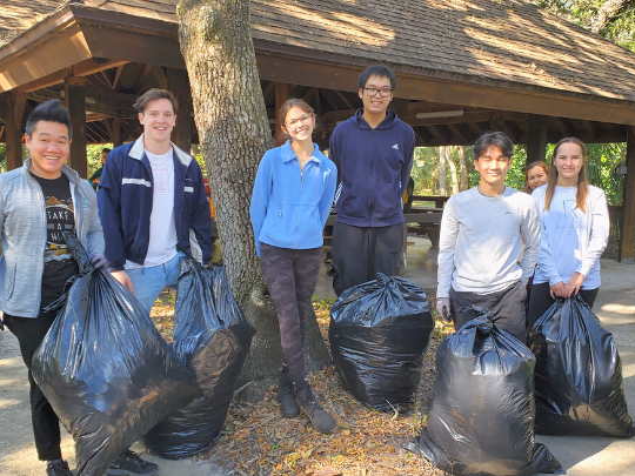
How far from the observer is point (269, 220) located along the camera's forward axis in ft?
9.07

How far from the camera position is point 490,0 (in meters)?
11.0

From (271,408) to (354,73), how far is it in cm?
388

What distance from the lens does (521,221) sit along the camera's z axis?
290 cm

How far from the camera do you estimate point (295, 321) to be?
284 cm

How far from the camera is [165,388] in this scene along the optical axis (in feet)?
7.41

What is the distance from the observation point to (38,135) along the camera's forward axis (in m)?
2.22

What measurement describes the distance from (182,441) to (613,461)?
84.0 inches

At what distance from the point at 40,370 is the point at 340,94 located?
26.2 feet

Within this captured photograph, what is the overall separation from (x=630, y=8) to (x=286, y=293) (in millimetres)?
15213

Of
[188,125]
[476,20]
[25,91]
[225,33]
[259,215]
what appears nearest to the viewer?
[259,215]

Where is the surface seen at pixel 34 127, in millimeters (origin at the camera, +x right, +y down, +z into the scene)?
(-1162, -454, 2239)

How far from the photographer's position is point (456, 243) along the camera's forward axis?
303 centimetres

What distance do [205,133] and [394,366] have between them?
1.74 metres

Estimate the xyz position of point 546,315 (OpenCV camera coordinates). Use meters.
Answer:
(1.26, 0.43, 3.14)

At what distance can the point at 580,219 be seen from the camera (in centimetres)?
330

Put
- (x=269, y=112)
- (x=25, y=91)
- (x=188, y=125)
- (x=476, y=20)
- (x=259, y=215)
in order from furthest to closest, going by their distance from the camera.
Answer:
(x=269, y=112), (x=476, y=20), (x=25, y=91), (x=188, y=125), (x=259, y=215)

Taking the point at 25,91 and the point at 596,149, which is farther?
the point at 596,149

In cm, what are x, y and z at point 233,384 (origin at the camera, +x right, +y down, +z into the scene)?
(-41, 72, 272)

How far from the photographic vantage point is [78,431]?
2071mm

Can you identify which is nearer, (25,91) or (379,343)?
(379,343)

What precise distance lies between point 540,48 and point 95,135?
1247 cm
